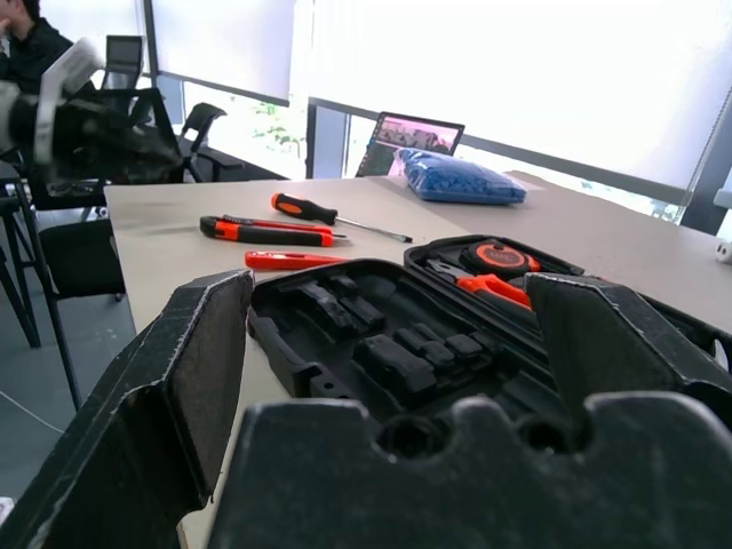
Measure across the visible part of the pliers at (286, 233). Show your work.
Physical size ~ 13.7 cm
Endpoints: (201, 225), (335, 239)
Apparent size = sqrt((335 - 201)**2 + (239 - 225)**2) = 135 px
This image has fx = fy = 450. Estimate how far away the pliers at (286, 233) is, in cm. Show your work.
Depth = focal length * physical size / apparent size = 450 * 13.7 / 135 = 45.7 cm
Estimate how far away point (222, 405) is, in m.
0.076
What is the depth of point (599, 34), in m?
0.866
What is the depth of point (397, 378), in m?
0.259
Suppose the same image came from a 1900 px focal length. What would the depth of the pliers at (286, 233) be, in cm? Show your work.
Depth = focal length * physical size / apparent size = 1900 * 13.7 / 135 = 192.8 cm
